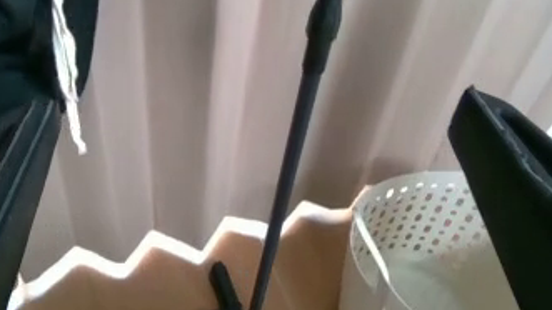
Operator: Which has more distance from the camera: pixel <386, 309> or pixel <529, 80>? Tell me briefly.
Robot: Between pixel <386, 309> and pixel <529, 80>, the one that lies farther from the camera is pixel <529, 80>.
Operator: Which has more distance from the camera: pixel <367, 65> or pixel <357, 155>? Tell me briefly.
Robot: Between pixel <367, 65> and pixel <357, 155>, the one that lies farther from the camera is pixel <357, 155>.
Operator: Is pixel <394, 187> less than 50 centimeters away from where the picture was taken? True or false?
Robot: False.
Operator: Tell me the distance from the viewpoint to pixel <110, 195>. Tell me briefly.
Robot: Measured from the camera, pixel <110, 195> is 106.3 centimeters away.
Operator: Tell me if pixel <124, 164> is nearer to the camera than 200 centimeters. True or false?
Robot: True.
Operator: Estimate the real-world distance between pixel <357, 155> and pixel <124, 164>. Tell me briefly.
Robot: Measured in 3D, the distance from pixel <357, 155> to pixel <124, 164> is 58.0 centimeters.
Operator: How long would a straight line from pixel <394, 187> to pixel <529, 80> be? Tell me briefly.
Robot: Measured in 3D, the distance from pixel <394, 187> to pixel <529, 80> is 45.2 centimeters.
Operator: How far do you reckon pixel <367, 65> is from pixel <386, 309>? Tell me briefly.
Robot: Taking depth into account, pixel <367, 65> and pixel <386, 309> are 47.0 centimeters apart.
